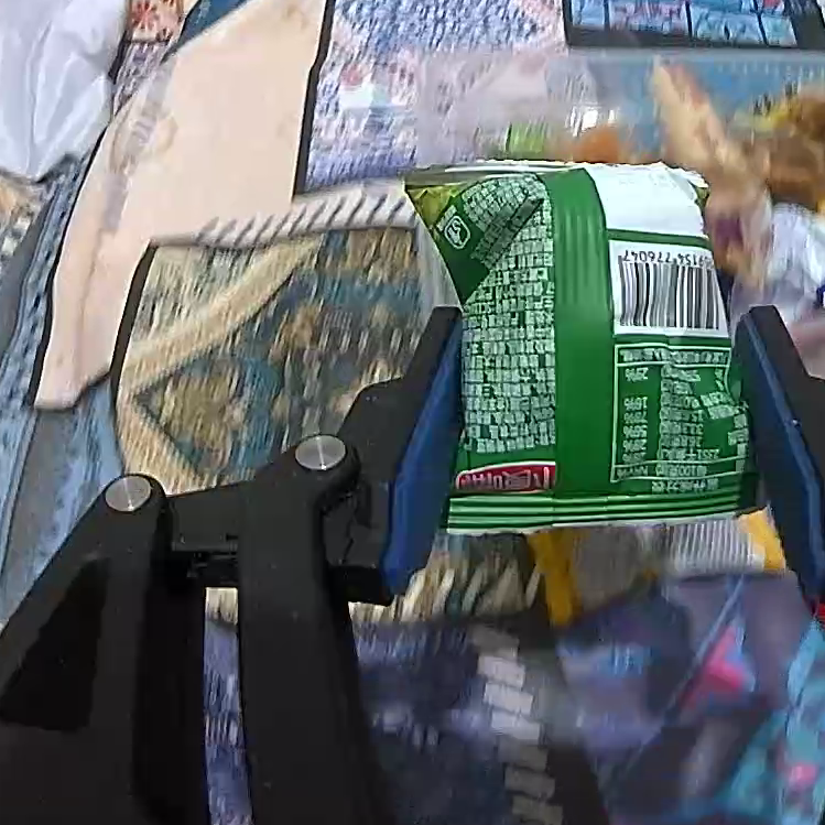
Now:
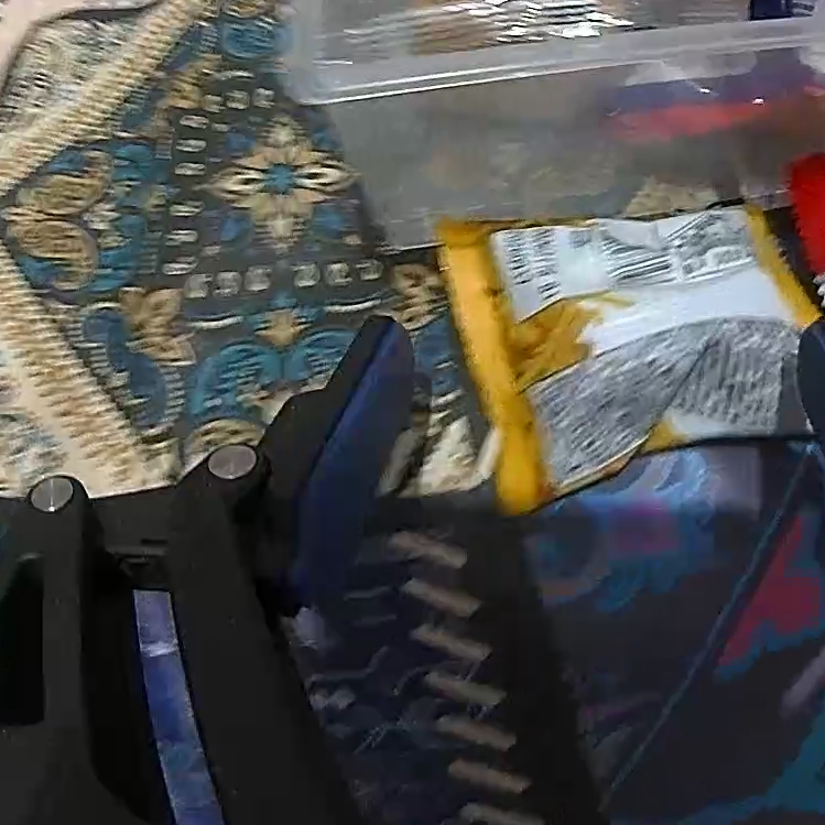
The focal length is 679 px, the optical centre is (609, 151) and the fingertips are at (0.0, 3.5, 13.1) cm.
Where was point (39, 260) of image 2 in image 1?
[185, 445]
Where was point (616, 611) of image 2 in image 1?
[616, 679]
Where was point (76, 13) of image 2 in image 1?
[191, 242]
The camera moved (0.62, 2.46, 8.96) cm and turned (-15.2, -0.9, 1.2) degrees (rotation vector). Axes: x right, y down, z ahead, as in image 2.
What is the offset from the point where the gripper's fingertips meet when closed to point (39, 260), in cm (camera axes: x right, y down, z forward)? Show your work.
Same point in image 1: (185, 445)
Lens distortion: too large to triangulate
Depth by eye ≈ 13.9 cm
Right of the camera ≈ -16.1 cm
Down from the camera ≈ 3.1 cm
From the fingertips = (right, down, depth) - fingertips = (-16.1, 3.1, 13.9) - (0.0, 3.5, 13.1) = (-16.1, -0.4, 0.8) cm
Between the fingers? no
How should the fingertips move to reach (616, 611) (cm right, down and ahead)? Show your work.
Same point in image 1: (616, 679)
Lens distortion: too large to triangulate
Depth by eye ≈ 11.2 cm
Right of the camera ≈ 0.1 cm
Down from the camera ≈ 9.1 cm
From the fingertips = (right, down, depth) - fingertips = (0.1, 9.1, 11.2) - (0.0, 3.5, 13.1) = (0.1, 5.6, -1.9) cm
Between the fingers? no
